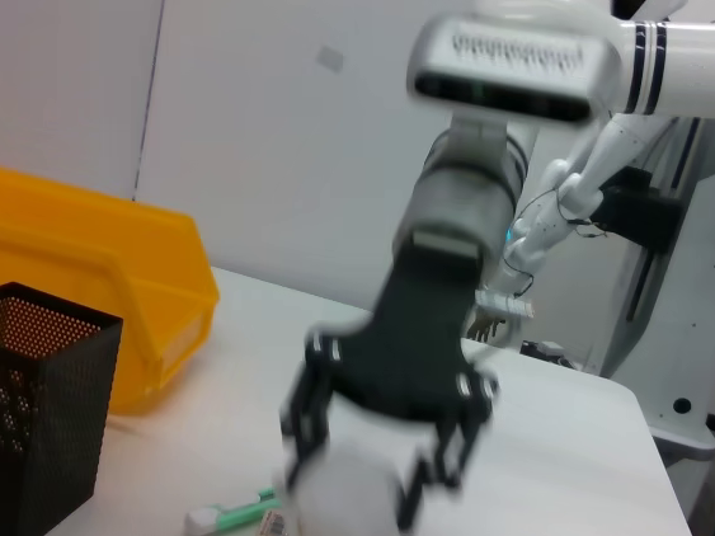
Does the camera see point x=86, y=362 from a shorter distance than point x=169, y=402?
yes
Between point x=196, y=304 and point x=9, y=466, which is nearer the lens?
point x=9, y=466
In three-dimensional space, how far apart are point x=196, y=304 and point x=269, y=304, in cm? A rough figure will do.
22
